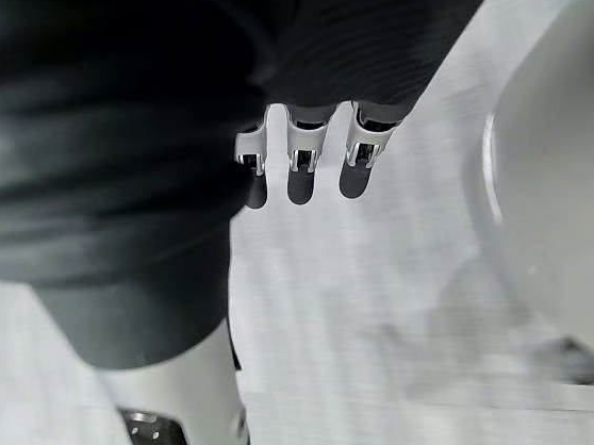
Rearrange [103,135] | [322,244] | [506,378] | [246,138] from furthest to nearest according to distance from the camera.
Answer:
1. [322,244]
2. [506,378]
3. [246,138]
4. [103,135]

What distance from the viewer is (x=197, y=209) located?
0.170 feet

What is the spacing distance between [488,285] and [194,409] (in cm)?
55.1

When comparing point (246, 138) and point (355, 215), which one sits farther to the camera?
point (355, 215)

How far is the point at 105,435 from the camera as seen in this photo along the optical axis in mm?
1093

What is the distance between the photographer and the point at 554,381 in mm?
473

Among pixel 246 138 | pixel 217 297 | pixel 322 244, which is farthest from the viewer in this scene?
pixel 322 244

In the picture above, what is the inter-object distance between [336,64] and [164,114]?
4.6cm

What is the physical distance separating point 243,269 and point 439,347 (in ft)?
1.423

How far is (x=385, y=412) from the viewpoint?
23.29 inches

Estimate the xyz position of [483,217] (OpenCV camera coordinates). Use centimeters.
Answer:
(28.9, -0.7, 51.7)

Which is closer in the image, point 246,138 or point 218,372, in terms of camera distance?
point 218,372

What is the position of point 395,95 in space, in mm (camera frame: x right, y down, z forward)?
(30, -39, 102)

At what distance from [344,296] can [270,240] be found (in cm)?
20.4

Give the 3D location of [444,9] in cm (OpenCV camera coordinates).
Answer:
(2.8, -4.1, 6.5)

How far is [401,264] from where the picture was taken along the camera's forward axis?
1.895 ft

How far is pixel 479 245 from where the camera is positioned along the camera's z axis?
52.0 centimetres

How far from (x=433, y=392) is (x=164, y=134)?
64.0cm

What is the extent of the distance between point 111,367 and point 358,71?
0.281ft

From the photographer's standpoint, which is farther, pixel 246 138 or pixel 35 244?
pixel 246 138

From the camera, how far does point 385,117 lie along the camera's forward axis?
0.126 meters

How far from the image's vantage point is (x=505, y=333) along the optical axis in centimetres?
50.4

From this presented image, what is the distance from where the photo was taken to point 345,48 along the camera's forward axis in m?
0.063
